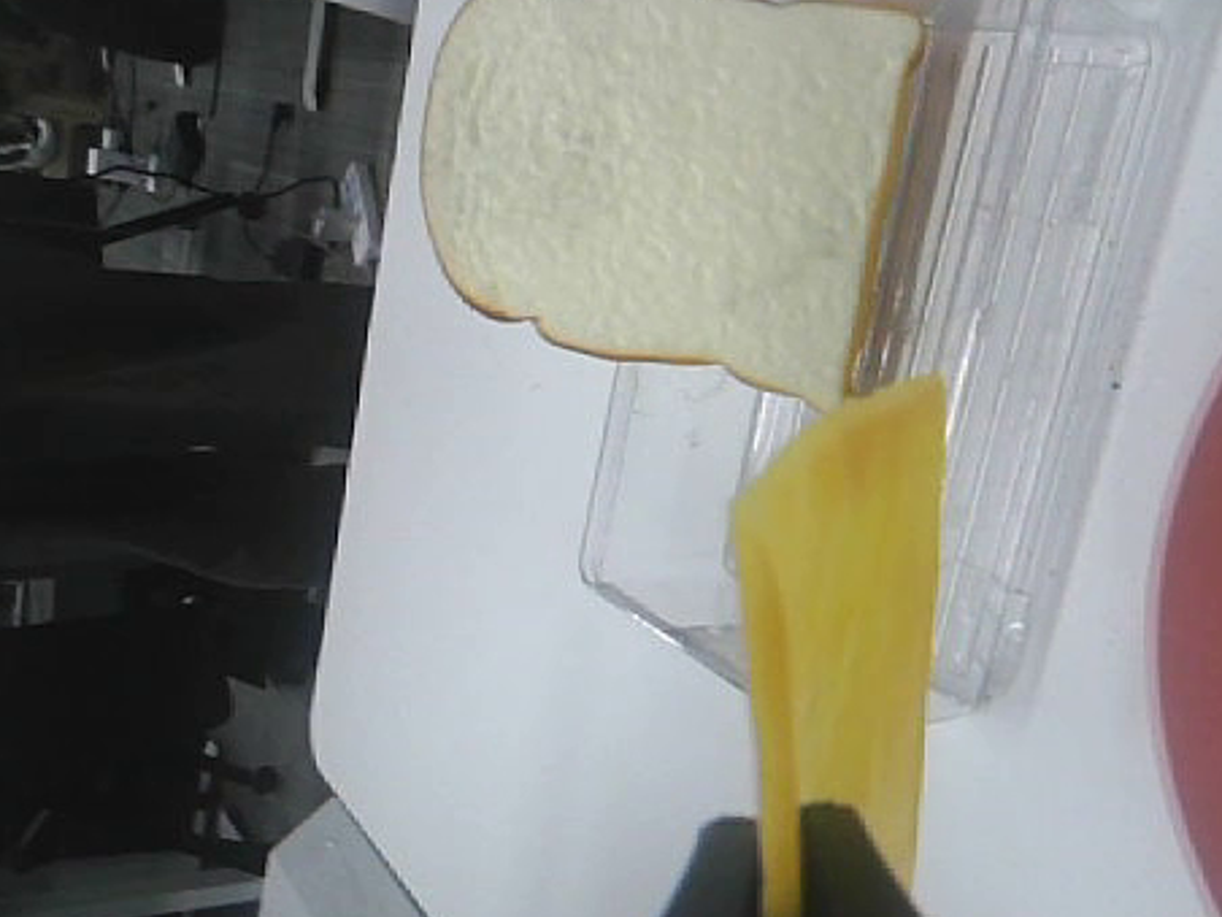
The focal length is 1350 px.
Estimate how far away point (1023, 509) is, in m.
0.342
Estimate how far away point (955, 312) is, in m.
0.359
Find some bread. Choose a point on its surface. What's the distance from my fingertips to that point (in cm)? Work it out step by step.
Where the fingertips would meet: at (759, 909), depth ~ 12.0 cm
Bread: at (658, 160), depth ~ 36.5 cm
Ahead = object depth - fingertip depth = 36.5 - 12.0 = 24.5 cm
Right of the fingertips ~ -2.7 cm
Down from the fingertips ~ -13.8 cm
Total distance = sqrt(ahead**2 + right**2 + down**2) = sqrt(24.5**2 + (-2.7)**2 + (-13.8)**2) = 28.2 cm
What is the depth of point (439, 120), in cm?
37.2
